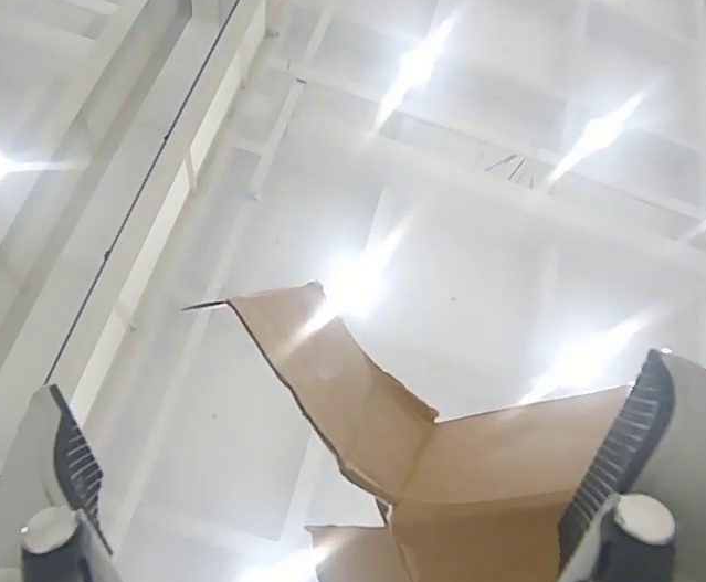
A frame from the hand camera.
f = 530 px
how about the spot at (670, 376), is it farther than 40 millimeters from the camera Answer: Yes
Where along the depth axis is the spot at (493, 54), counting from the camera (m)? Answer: 4.955 meters
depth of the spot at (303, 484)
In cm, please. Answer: 392.8 centimeters
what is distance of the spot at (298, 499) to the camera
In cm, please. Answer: 388.9 centimeters
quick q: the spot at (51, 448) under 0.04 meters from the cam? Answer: No
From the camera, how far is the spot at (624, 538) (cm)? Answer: 7.2 centimeters
